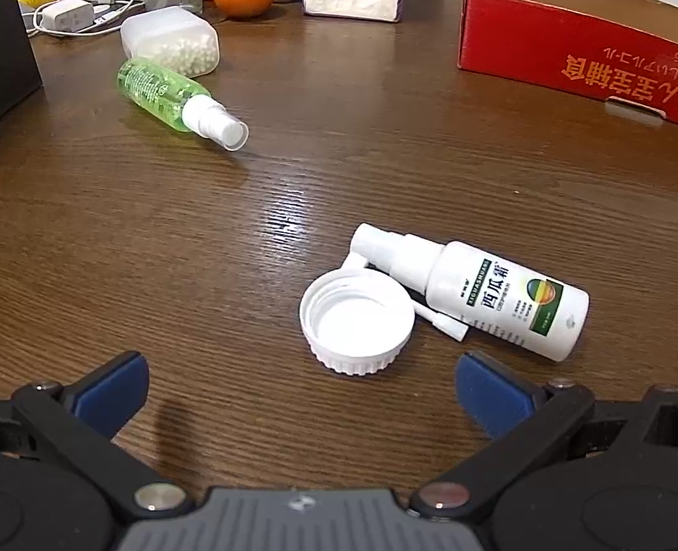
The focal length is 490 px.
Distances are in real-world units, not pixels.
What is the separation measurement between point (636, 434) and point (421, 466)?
8.8 cm

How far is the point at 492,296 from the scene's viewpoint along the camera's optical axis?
0.554 ft

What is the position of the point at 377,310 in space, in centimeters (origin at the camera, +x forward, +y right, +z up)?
(18.1, 1.4, -1.3)

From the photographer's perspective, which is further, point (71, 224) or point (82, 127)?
point (82, 127)

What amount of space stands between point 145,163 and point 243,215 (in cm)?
8.0

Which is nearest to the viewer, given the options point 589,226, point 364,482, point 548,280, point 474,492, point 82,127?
point 474,492

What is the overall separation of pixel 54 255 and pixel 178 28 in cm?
21.1

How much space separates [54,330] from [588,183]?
0.29 m

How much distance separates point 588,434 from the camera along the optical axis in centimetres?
8.8

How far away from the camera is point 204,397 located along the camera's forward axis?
0.17 m

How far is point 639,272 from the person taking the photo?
0.21m

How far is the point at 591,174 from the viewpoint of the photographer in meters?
0.27

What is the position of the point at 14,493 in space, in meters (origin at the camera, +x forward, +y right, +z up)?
(0.052, -0.044, -0.032)

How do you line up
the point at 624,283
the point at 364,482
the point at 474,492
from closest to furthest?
the point at 474,492
the point at 364,482
the point at 624,283

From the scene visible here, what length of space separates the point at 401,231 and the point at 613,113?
24.2cm

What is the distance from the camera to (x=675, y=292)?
0.20 metres

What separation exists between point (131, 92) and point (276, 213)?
0.504 feet

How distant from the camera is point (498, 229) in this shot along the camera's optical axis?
0.23 metres

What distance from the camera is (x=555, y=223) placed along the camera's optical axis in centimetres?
23.6

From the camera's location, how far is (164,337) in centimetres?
18.1

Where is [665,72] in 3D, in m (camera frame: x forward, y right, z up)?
(0.303, 0.269, 0.155)

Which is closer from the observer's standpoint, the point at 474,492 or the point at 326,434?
the point at 474,492
